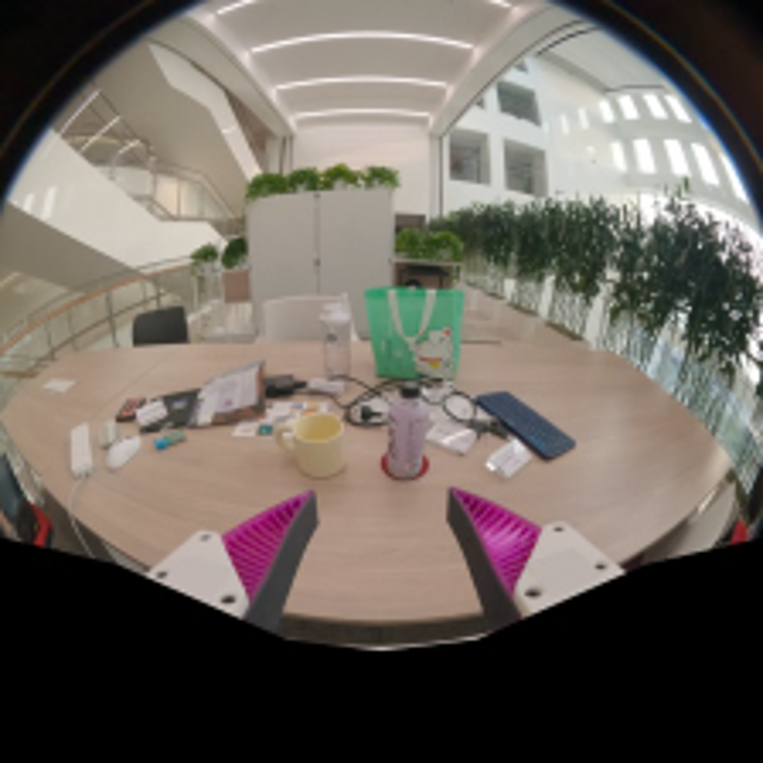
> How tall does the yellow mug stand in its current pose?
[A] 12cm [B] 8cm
B
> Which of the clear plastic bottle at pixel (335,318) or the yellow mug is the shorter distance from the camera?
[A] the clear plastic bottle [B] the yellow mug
B
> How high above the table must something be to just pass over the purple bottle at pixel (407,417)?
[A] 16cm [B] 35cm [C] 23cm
A
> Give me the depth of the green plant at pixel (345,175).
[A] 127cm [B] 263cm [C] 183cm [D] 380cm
B
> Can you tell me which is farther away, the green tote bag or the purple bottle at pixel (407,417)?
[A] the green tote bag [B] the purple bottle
A
